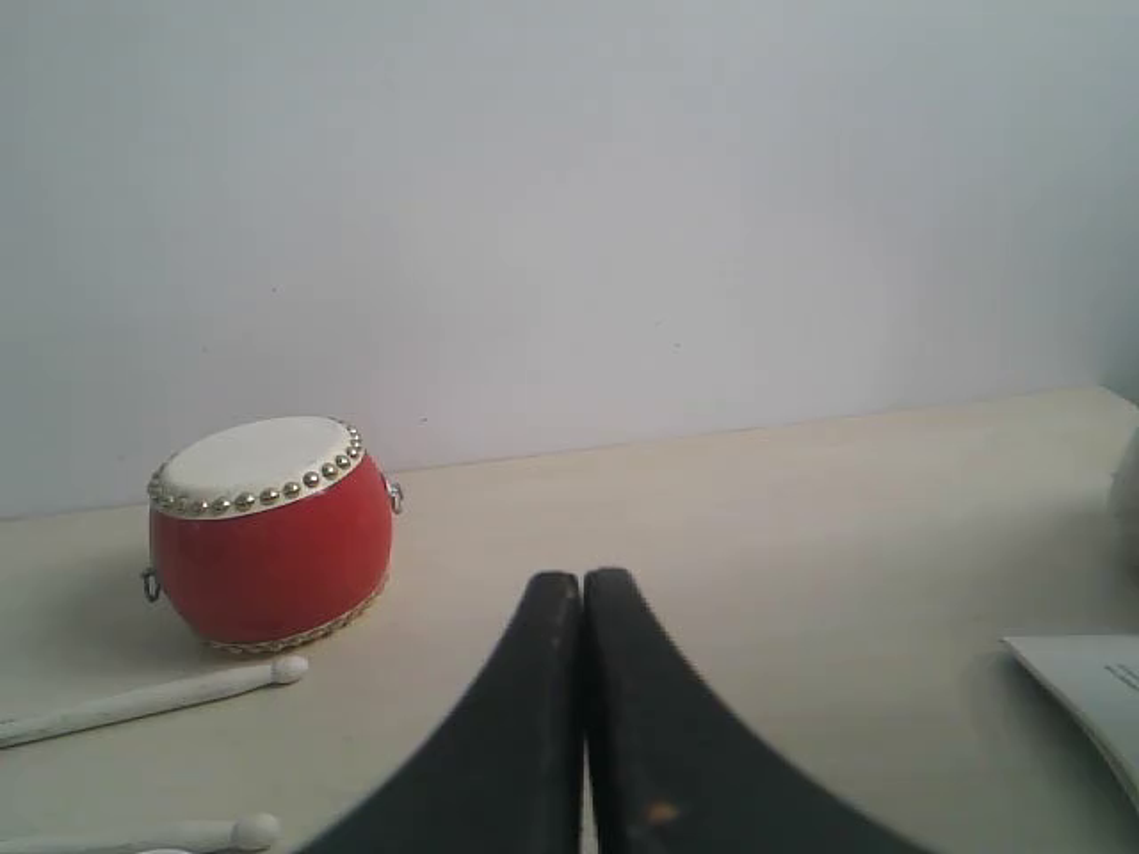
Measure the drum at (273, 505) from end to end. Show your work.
Physical size ≈ 13.8 cm
Opposite edges: (273, 420), (273, 650)
Apparent size = 650 - 420 = 230 px
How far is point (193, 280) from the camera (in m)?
0.646
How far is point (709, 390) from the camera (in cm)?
70.1
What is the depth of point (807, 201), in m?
0.642
